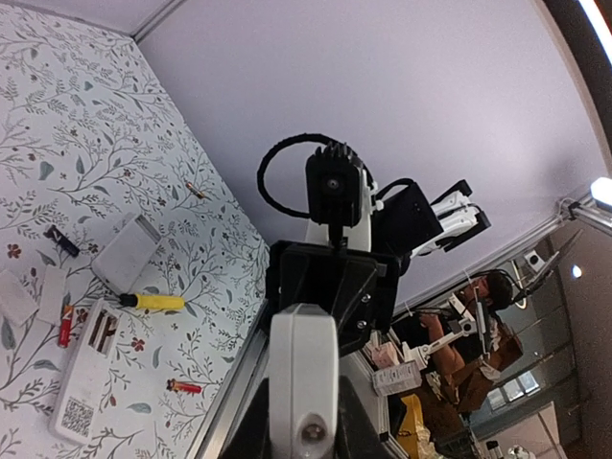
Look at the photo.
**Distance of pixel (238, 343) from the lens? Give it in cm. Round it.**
approximately 48 centimeters

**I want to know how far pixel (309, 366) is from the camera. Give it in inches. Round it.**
approximately 3 inches

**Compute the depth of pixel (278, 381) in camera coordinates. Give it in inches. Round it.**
approximately 3 inches

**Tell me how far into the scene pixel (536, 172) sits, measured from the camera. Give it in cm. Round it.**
approximately 68 centimeters

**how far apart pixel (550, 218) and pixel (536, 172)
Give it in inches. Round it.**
approximately 5 inches

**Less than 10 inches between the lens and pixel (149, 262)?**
no

